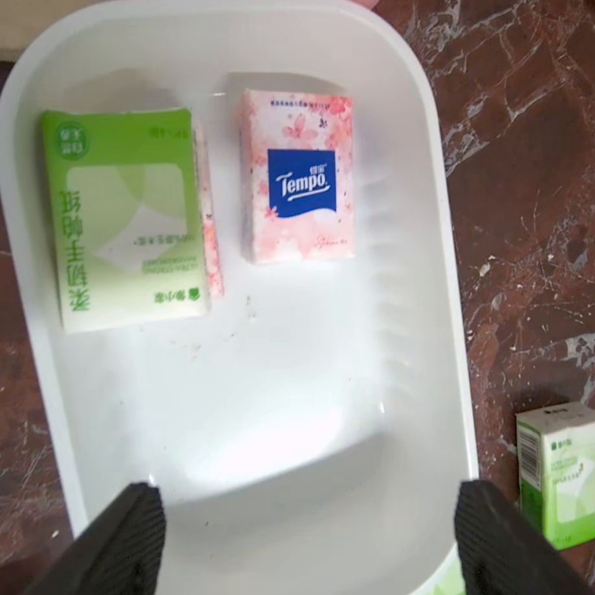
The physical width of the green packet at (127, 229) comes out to 50 mm.
